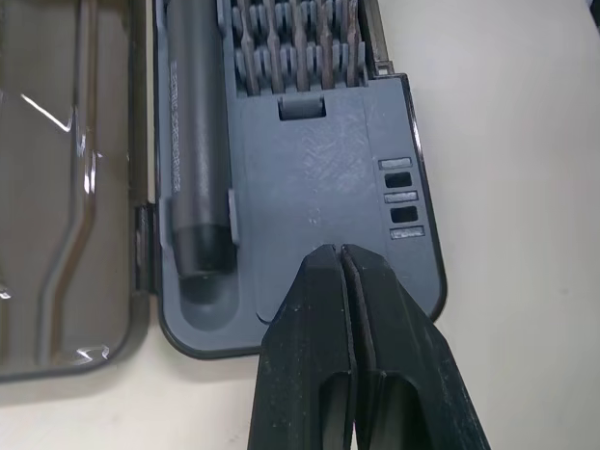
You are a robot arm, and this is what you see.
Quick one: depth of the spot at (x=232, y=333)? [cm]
It's roughly 10.8 centimetres from the lens.
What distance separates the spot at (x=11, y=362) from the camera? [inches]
It's 4.7 inches away.
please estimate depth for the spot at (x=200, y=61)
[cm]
Estimated at 11.6 centimetres.
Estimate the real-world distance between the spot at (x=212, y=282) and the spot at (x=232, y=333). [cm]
1.6 centimetres
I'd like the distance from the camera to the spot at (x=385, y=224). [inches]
That's 4.3 inches.
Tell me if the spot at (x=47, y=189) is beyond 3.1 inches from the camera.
Yes
